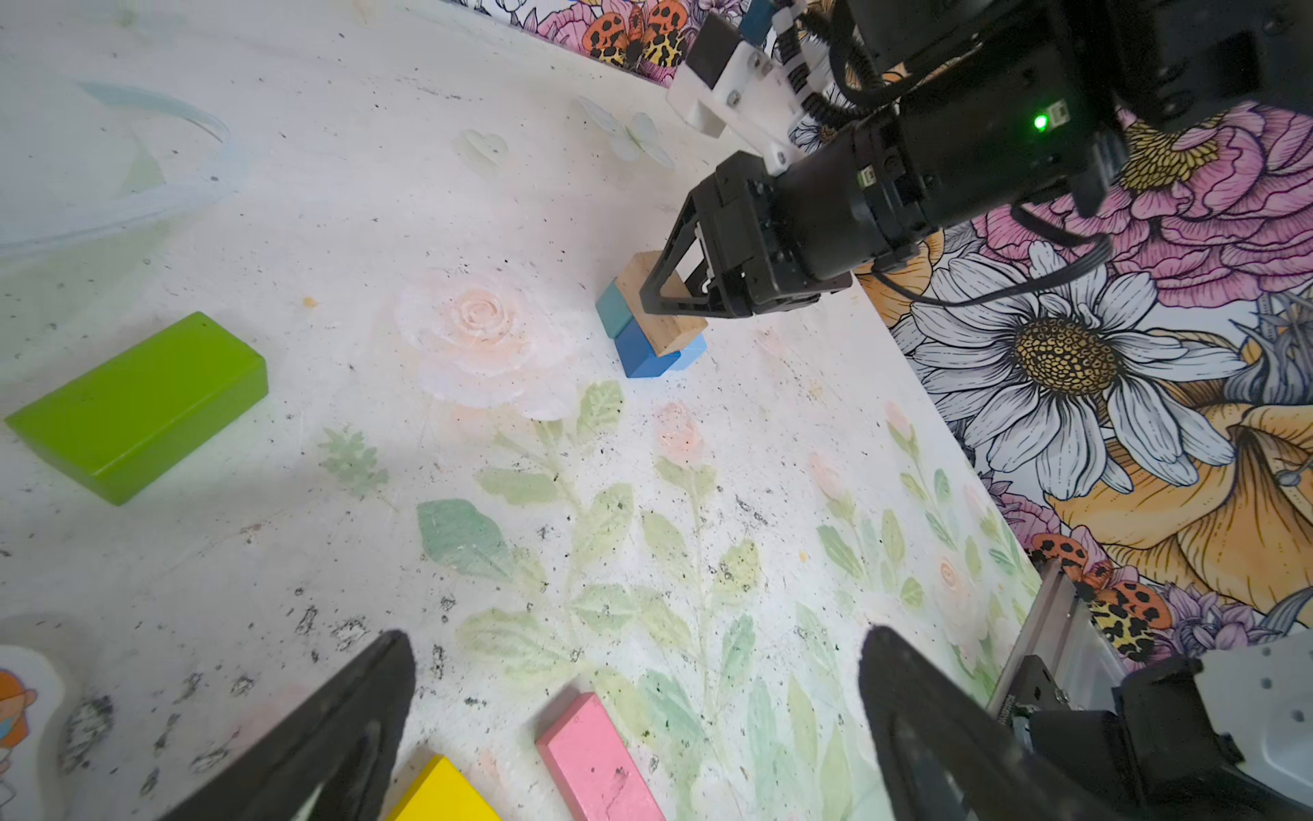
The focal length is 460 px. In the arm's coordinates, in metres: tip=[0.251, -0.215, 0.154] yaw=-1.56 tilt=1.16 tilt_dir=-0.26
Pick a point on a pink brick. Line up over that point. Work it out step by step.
Pink brick: pixel (585, 757)
Where the gripper would land: (460, 706)
Offset right in the image ≈ 0.053 m
Offset up in the image ≈ -0.017 m
Image right, in the arm's axes = (cos(yaw), sin(yaw)) = (cos(-1.56), sin(-1.56)) = (0.011, -1.000)
Image up, in the arm's axes = (-sin(yaw), cos(yaw)) = (1.000, 0.011)
Move = offset right * image right + offset up * image up = 0.053 * (0.011, -1.000) + (-0.017) * (1.000, 0.011) = (-0.016, -0.053) m
Target = tip + move = (0.251, -0.215) + (-0.016, -0.053) = (0.235, -0.268) m
Length of the move = sqrt((-0.016)^2 + (-0.053)^2) = 0.055 m
Lined up before moving (within 0.02 m)? 0.055 >= 0.02, so no
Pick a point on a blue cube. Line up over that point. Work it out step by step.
Blue cube: pixel (640, 360)
Where the gripper would land: (460, 706)
Offset right in the image ≈ 0.076 m
Offset up in the image ≈ 0.188 m
Image right, in the arm's axes = (cos(yaw), sin(yaw)) = (cos(-1.56), sin(-1.56)) = (0.011, -1.000)
Image up, in the arm's axes = (-sin(yaw), cos(yaw)) = (1.000, 0.011)
Move = offset right * image right + offset up * image up = 0.076 * (0.011, -1.000) + 0.188 * (1.000, 0.011) = (0.189, -0.074) m
Target = tip + move = (0.251, -0.215) + (0.189, -0.074) = (0.440, -0.289) m
Length of the move = sqrt(0.189^2 + (-0.074)^2) = 0.203 m
Lined up before moving (within 0.02 m)? 0.203 >= 0.02, so no
